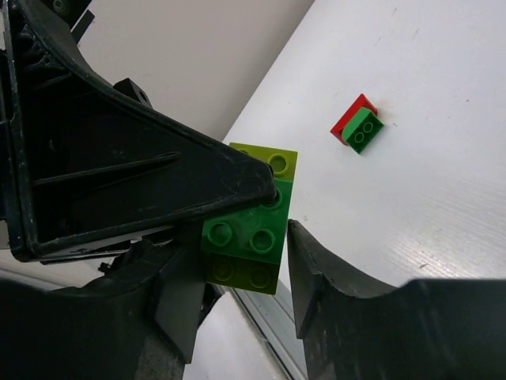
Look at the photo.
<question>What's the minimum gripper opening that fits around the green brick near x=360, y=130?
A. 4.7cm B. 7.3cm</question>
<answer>A.</answer>
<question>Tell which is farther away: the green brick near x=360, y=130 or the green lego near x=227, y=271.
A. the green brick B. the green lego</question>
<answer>A.</answer>
